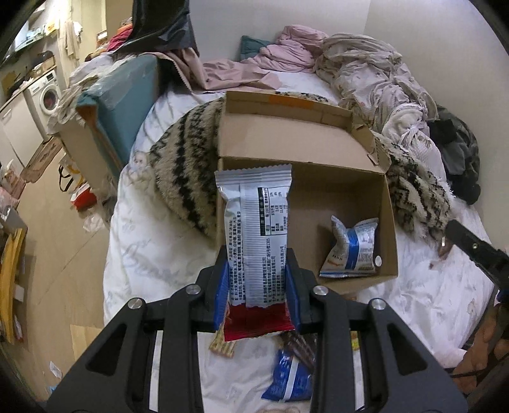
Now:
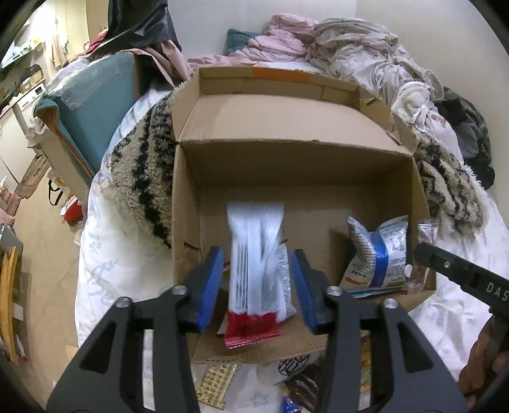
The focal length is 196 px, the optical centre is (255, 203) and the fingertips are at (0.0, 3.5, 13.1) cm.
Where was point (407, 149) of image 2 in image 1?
[381, 168]
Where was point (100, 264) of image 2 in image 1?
[134, 242]
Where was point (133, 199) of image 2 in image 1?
[173, 191]
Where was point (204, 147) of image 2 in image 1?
[237, 161]
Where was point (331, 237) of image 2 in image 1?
[318, 230]
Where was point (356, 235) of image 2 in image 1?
[336, 229]
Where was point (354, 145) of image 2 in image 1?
[338, 166]
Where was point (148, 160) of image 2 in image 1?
[185, 162]
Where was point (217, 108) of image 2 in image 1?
[243, 128]
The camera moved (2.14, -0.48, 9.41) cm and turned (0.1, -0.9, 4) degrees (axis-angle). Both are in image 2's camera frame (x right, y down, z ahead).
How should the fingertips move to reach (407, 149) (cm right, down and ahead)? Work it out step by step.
Same point in image 1: (381, 168)
Lens distortion: too large to triangulate
Depth ≈ 20.2 cm
Right of the camera ≈ 20.8 cm
Down from the camera ≈ -7.5 cm
Offset = (right, down, depth) - fingertips = (20.8, -7.5, 20.2) - (0.0, 3.5, 13.1) = (20.8, -11.0, 7.1) cm
Between the fingers? no
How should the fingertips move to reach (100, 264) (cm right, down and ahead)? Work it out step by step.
Same point in image 1: (134, 242)
Lens distortion: too large to triangulate
Depth ≈ 21.7 cm
Right of the camera ≈ -23.7 cm
Down from the camera ≈ 9.3 cm
Offset = (right, down, depth) - fingertips = (-23.7, 9.3, 21.7) - (0.0, 3.5, 13.1) = (-23.7, 5.8, 8.6) cm
Between the fingers? no
